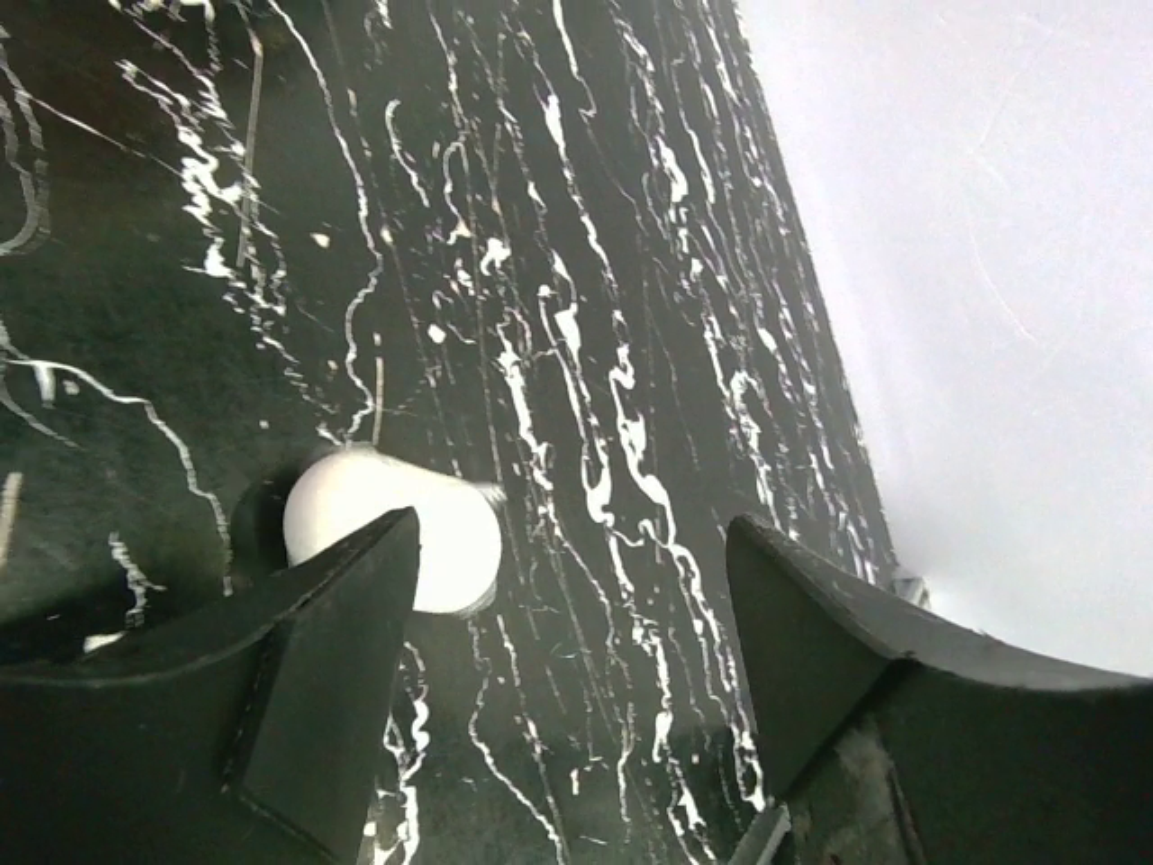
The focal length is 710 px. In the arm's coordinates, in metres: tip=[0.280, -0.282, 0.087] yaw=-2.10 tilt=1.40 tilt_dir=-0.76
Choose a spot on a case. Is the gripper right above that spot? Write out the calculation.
Case: pixel (462, 545)
Going straight down, the gripper lands at: (342, 578)
Offset right in the image ≈ 0.023 m
Offset up in the image ≈ 0.011 m
Image right, in the arm's axes = (cos(yaw), sin(yaw)) = (cos(-2.10), sin(-2.10)) = (-0.505, -0.863)
Image up, in the arm's axes = (-sin(yaw), cos(yaw)) = (0.863, -0.505)
Move = offset right * image right + offset up * image up = 0.023 * (-0.505, -0.863) + 0.011 * (0.863, -0.505) = (-0.002, -0.025) m
New position = tip + move = (0.280, -0.282) + (-0.002, -0.025) = (0.278, -0.307) m
Distance to move = sqrt((-0.002)^2 + (-0.025)^2) = 0.025 m
Lined up (within 0.02 m)? 0.025 >= 0.02, so no
